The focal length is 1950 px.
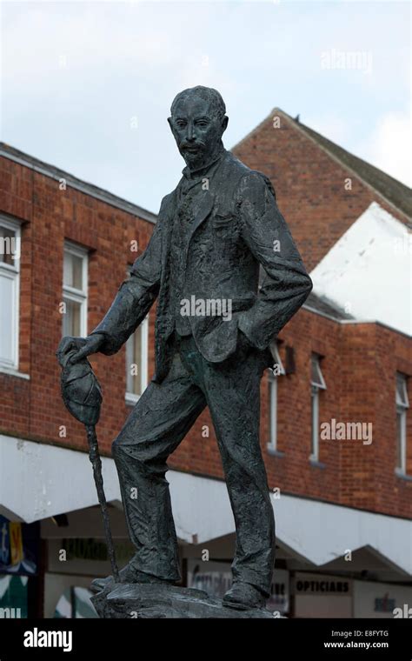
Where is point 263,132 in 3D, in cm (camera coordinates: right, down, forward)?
(134, -458, 4516)

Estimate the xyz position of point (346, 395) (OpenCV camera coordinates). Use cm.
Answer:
(268, 124, 3722)

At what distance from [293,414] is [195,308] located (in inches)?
1000

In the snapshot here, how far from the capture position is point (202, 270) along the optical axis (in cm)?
919

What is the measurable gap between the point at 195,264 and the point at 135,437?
862mm

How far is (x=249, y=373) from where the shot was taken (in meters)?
9.21

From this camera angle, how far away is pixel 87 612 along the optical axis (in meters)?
27.3

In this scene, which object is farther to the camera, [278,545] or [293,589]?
[293,589]

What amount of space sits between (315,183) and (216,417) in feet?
117

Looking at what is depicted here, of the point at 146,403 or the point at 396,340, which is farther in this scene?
the point at 396,340

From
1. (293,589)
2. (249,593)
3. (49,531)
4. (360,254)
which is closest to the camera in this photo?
(249,593)

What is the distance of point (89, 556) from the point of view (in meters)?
27.2

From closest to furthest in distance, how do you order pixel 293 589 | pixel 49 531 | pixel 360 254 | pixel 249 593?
pixel 249 593 < pixel 49 531 < pixel 293 589 < pixel 360 254

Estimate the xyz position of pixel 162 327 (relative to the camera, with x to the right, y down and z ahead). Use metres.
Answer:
(-0.21, -0.01, 9.27)

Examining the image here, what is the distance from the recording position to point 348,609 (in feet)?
119

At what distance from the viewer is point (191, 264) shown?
9219 millimetres

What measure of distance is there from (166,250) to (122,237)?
18012 millimetres

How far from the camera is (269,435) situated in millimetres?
34000

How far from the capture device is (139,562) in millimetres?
9117

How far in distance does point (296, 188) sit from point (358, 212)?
6.10 feet

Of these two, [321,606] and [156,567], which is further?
[321,606]

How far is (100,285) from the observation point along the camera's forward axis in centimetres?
2667

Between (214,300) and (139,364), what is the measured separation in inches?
741
